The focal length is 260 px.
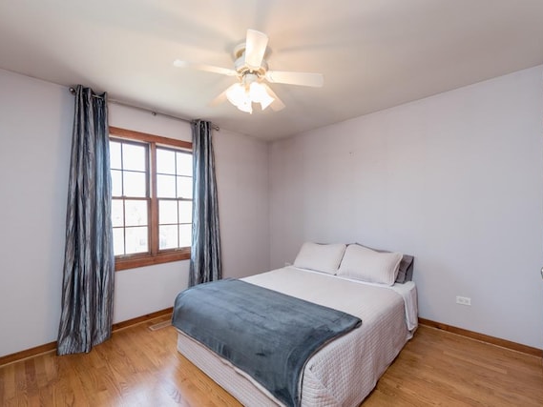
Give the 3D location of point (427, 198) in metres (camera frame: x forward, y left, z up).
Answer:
(2.85, -1.72, 0.05)

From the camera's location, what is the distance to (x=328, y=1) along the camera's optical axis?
1536mm

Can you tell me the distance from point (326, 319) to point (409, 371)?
958 millimetres

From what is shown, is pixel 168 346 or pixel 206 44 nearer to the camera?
pixel 206 44

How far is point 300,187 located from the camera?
4150mm

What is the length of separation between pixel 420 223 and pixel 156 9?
3079 millimetres

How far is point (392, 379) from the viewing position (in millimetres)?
1989

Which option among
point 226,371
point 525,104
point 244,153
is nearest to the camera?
point 226,371

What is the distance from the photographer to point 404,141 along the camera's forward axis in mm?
3024

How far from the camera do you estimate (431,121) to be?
283 centimetres

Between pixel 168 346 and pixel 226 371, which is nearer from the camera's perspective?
pixel 226 371

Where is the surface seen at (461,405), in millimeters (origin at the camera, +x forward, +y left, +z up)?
(1717, -1269, -1352)

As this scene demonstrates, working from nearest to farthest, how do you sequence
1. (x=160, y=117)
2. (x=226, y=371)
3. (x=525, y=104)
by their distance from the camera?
(x=226, y=371) < (x=525, y=104) < (x=160, y=117)

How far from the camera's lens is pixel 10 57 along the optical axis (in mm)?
2092

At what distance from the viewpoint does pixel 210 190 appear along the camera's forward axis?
362cm

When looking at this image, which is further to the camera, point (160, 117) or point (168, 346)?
point (160, 117)

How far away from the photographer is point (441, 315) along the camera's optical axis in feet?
9.06

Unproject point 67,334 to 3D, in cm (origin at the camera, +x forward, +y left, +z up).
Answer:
(246, 194, -124)

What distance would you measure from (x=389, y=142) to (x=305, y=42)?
69.9 inches

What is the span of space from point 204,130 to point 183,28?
1.84 metres

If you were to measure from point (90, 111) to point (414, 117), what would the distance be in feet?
11.4

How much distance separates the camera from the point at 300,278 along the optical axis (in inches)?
115

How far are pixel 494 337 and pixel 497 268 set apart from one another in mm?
666
